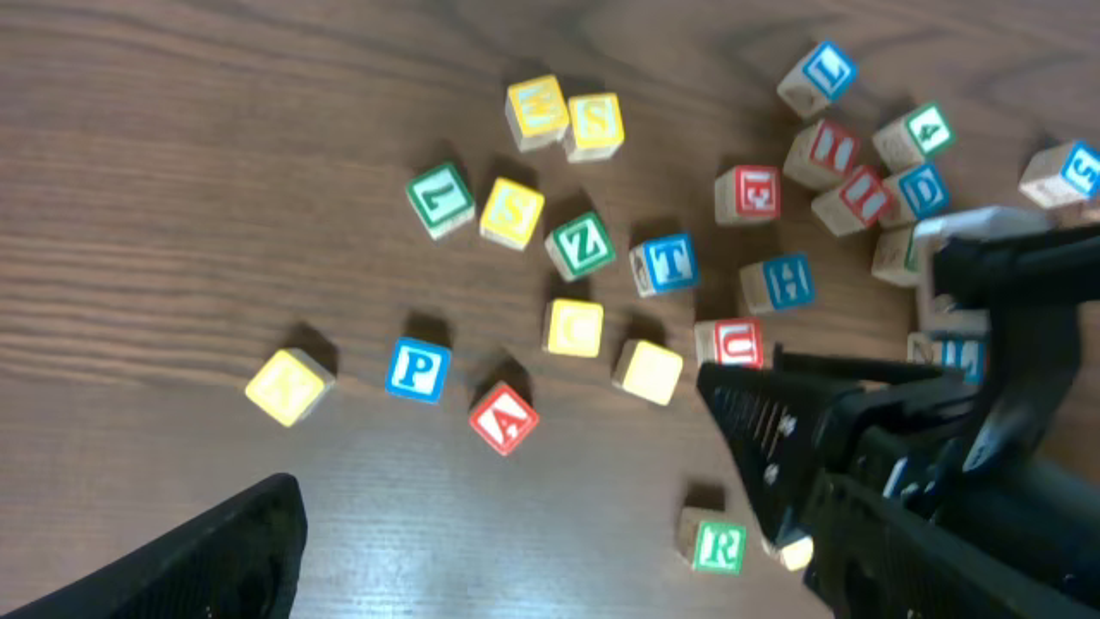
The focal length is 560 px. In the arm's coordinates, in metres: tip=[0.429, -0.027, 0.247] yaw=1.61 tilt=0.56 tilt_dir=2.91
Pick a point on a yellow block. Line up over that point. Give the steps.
Yellow block: pixel (574, 329)
Where the gripper would land: (485, 401)
Error right in the picture ≈ 0.051 m
Error up in the picture ≈ 0.042 m
Picture right, in the arm's axes = (cos(yaw), sin(yaw)) = (cos(1.61), sin(1.61)) = (-0.039, 0.999)
Picture up, in the arm's axes = (-sin(yaw), cos(yaw)) = (-0.999, -0.039)
Move = error right × picture right + error up × picture up = 0.051 × (-0.039, 0.999) + 0.042 × (-0.999, -0.039) = (-0.044, 0.049) m
Target = tip + move = (0.429, -0.027) + (-0.044, 0.049) = (0.385, 0.022) m
Length of the move = √((-0.044)² + 0.049²) = 0.066 m
Lined up to begin with (within 0.02 m)? 0.066 ≥ 0.02, so no
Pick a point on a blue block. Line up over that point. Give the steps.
Blue block: pixel (418, 363)
Where the gripper would land: (485, 401)
Error right in the picture ≈ -0.037 m
Error up in the picture ≈ 0.020 m
Picture right, in the arm's axes = (cos(yaw), sin(yaw)) = (cos(1.61), sin(1.61)) = (-0.039, 0.999)
Picture up, in the arm's axes = (-sin(yaw), cos(yaw)) = (-0.999, -0.039)
Move = error right × picture right + error up × picture up = -0.037 × (-0.039, 0.999) + 0.020 × (-0.999, -0.039) = (-0.019, -0.038) m
Target = tip + move = (0.429, -0.027) + (-0.019, -0.038) = (0.410, -0.065) m
Length of the move = √((-0.019)² + (-0.038)²) = 0.042 m
Lined up to begin with (within 0.02 m)? 0.042 ≥ 0.02, so no
